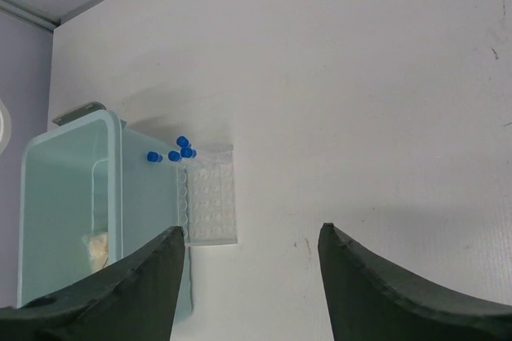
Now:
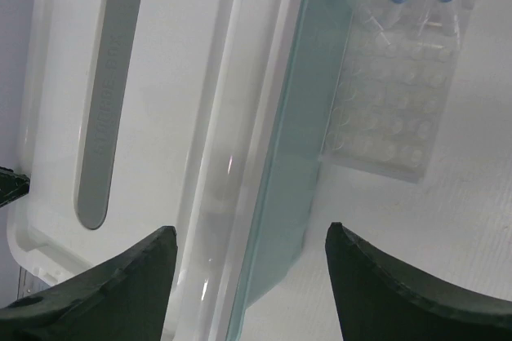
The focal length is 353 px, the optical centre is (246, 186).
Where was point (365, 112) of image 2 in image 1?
[203, 212]
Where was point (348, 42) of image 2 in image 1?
[186, 178]
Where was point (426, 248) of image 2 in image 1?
[249, 280]
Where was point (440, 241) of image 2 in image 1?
[253, 273]
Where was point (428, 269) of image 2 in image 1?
[253, 293]
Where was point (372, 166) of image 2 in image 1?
[213, 241]
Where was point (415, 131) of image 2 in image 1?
[226, 216]
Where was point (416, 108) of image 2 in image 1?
[223, 204]
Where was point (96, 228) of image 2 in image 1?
hidden
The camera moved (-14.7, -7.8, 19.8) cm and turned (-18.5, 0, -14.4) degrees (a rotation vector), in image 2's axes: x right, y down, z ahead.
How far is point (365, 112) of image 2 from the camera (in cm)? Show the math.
Same point in image 1: (203, 212)
Lens distortion: small
With the camera's turn undone = (203, 212) rotated by (18.5, 0, 14.4) degrees = (211, 85)
Parallax in x = 211 - 365 = -154 px
Pixels from centre = 211 - 246 = -35 px
Depth = (focal length * move right - pixels from centre * move ahead) / parallax = (353 * (-14.7) - (-35) * 19.8) / (-154) = (-5189.1 - (-693)) / (-154) = -4496.1 / (-154) = 29.2 cm
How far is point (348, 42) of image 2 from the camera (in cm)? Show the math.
Same point in image 1: (186, 178)
Lens distortion: small
With the camera's turn undone = (186, 178) rotated by (18.5, 0, 14.4) degrees = (201, 44)
Parallax in x = 201 - 348 = -147 px
Pixels from centre = 201 - 246 = -45 px
Depth = (focal length * move right - pixels from centre * move ahead) / parallax = (353 * (-14.7) - (-45) * 19.8) / (-147) = (-5189.1 - (-891)) / (-147) = -4298.1 / (-147) = 29.2 cm
